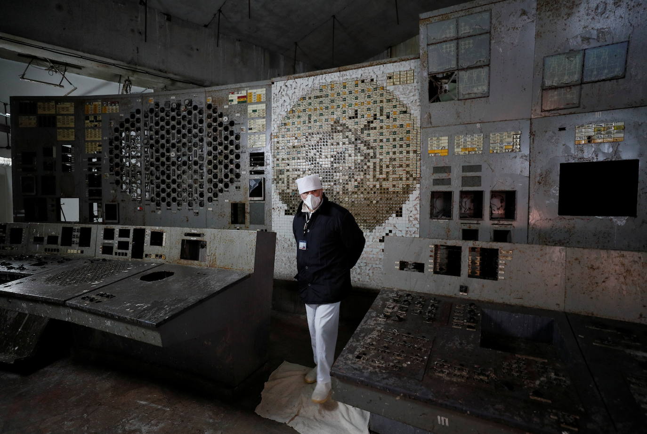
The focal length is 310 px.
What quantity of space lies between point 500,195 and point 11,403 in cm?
401

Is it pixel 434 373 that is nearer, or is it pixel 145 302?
pixel 434 373

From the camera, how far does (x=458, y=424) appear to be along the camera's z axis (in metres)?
0.91

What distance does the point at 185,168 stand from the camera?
3.88 m

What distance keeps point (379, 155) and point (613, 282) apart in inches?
83.4

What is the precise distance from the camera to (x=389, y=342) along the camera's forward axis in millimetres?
1250

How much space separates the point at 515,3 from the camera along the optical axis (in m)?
2.51

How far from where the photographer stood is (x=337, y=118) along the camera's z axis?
131 inches

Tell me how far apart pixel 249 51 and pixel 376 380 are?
18.4 feet

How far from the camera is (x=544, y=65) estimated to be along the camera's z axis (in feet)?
8.10

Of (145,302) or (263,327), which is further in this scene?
(263,327)

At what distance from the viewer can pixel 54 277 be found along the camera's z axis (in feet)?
7.18

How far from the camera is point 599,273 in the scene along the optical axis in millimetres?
1442

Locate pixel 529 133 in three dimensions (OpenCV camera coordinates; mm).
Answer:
(1711, -690, 2549)

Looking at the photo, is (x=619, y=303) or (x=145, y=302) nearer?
(x=619, y=303)

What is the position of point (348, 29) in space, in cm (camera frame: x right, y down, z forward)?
(42, -313, 512)

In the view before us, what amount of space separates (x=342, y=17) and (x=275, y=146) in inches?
108

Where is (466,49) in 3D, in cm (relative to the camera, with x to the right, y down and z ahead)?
(124, -146, 267)

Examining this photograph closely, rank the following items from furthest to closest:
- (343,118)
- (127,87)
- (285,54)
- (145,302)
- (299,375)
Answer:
(285,54) → (127,87) → (343,118) → (299,375) → (145,302)

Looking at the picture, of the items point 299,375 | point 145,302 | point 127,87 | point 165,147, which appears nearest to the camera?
point 145,302

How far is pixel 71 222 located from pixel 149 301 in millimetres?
2049

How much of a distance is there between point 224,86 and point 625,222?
13.5ft

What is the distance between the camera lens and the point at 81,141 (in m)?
4.12
